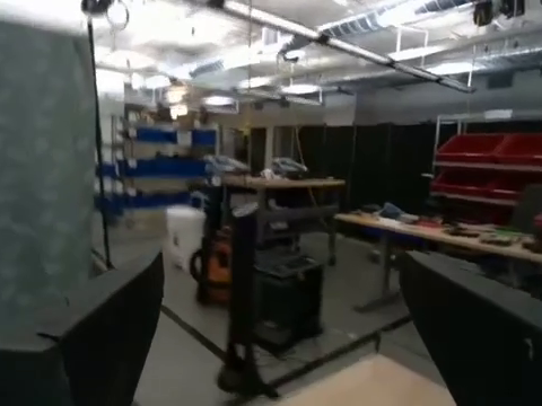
Input: Find the depth of the point at column 203, row 318. Round it.
Output: 264cm
Input: Along the viewing direction, how far away is the point at column 492, row 218? Round it.
Output: 299cm
Input: Please estimate how far the point at column 203, row 318 lies from the point at column 233, row 186. Round it.
Output: 134cm
Input: Estimate depth: the point at column 233, row 186. Round it.
Output: 352cm
Input: Would you say the point at column 427, row 51 or the point at column 159, row 130 is farther from the camera?
Output: The point at column 159, row 130
Input: Can you measure the point at column 392, row 115 to the point at column 540, row 250? Round it.
Output: 300cm
Input: I'd like to know how much farther the point at column 392, row 115 is than the point at column 540, row 250 from where the camera is. Round it.
Output: 265cm
